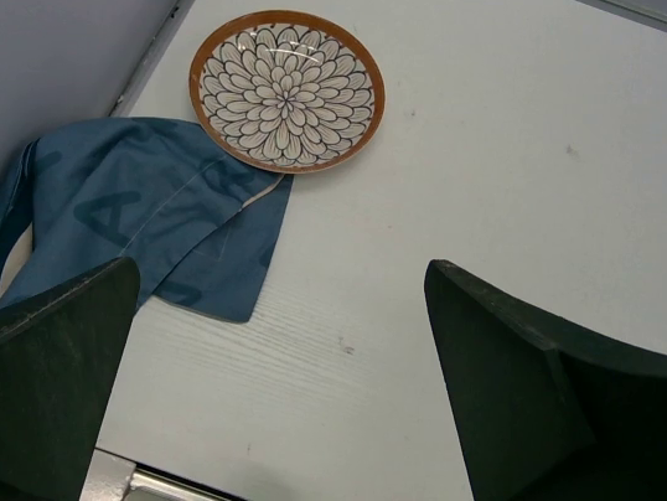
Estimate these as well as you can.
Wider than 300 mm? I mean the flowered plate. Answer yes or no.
no

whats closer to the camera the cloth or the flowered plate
the cloth

